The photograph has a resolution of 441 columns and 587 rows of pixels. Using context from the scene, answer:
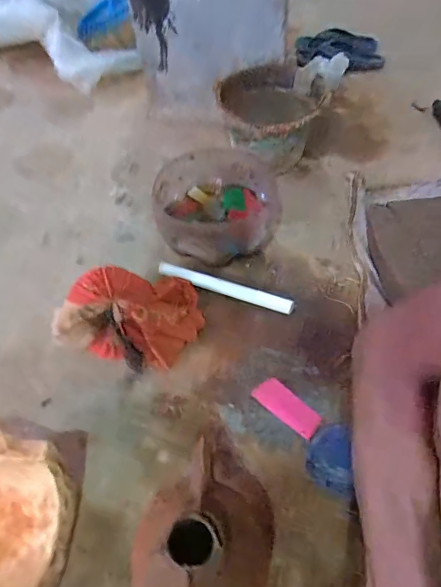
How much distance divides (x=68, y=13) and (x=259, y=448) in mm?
1459

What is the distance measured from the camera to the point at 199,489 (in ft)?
1.481

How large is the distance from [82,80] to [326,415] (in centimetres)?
114.2

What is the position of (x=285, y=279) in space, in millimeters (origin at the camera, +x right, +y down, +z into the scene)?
(123, -26, 791)

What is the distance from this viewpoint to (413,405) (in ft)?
1.107

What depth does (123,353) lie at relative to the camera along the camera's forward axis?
694 millimetres

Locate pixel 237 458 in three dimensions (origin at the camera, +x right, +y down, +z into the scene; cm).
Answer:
(2.4, 23.8, 60.2)

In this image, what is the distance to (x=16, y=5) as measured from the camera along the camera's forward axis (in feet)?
4.100

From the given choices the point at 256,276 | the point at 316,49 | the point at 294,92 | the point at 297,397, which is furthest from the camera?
the point at 316,49

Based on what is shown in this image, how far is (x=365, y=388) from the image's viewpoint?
1.161 ft

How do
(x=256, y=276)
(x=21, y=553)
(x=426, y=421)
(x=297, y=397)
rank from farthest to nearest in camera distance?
(x=256, y=276), (x=297, y=397), (x=21, y=553), (x=426, y=421)

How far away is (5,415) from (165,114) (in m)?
0.882

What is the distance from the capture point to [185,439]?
62.6 cm

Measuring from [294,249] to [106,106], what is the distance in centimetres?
78.9

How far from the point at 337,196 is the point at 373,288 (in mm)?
287

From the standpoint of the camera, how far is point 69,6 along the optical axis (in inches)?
52.52

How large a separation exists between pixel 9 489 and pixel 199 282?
433 millimetres

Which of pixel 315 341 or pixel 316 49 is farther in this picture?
pixel 316 49

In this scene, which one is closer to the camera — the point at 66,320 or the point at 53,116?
the point at 66,320

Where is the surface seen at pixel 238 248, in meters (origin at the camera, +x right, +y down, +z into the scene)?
(0.033, -0.083, 0.763)

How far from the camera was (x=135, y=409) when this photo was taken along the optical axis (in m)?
0.658

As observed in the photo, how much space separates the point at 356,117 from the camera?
1139mm

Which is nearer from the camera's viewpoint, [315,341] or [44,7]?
[315,341]
